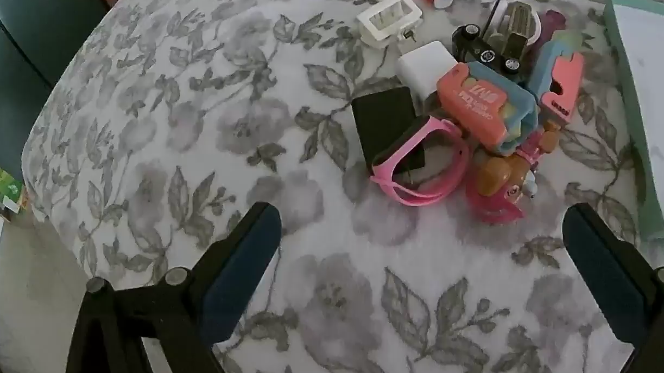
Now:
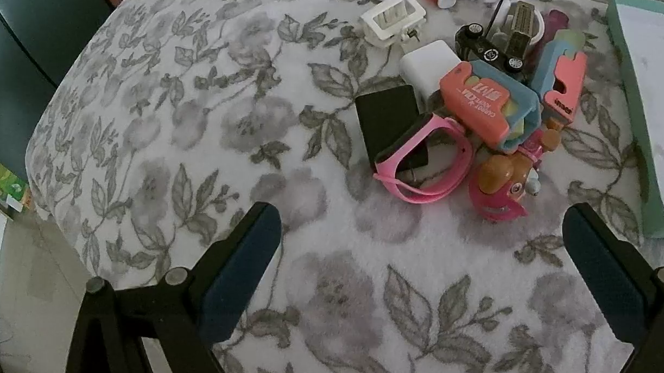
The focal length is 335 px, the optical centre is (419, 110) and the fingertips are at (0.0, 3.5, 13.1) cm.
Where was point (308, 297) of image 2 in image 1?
[306, 300]
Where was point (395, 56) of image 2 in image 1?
[391, 57]
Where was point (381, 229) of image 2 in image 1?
[379, 231]
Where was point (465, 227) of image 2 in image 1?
[463, 229]
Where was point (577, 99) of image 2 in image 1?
[574, 100]
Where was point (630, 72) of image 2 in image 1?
[627, 74]
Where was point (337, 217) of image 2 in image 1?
[334, 220]
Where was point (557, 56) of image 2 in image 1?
[555, 57]
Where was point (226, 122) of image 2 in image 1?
[222, 124]
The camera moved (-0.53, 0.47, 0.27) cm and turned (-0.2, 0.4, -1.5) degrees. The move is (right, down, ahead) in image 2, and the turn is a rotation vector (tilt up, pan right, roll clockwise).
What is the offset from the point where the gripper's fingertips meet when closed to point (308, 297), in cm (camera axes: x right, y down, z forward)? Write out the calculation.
In image 1: (306, 300)
Lens distortion: too large to triangulate
Depth ≈ 17.9 cm
Right of the camera ≈ -7.0 cm
Down from the camera ≈ 11.9 cm
From the fingertips = (right, down, depth) - fingertips = (-7.0, 11.9, 17.9) - (0.0, 3.5, 13.1) = (-7.0, 8.4, 4.8) cm
Is that point where the fingertips would close? no
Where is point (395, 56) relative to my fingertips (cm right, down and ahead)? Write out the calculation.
In image 1: (391, 57)
Lens distortion: small
Without the rotation = (391, 57) rotated by (0.2, -0.4, 1.5) degrees = (390, 55)
Parallax in x = 390 - 395 = -5 px, too small to triangulate
Depth ≈ 29.0 cm
Right of the camera = (x - centre x) × depth / focal length = (395 - 419) × 29.0 / 335 = -2.1 cm
Down from the camera = (y - centre y) × depth / focal length = (56 - 110) × 29.0 / 335 = -4.7 cm
From the fingertips = (right, down, depth) - fingertips = (-2.1, -4.7, 29.0) - (0.0, 3.5, 13.1) = (-2.1, -8.2, 15.9) cm
Is that point where the fingertips would close? no
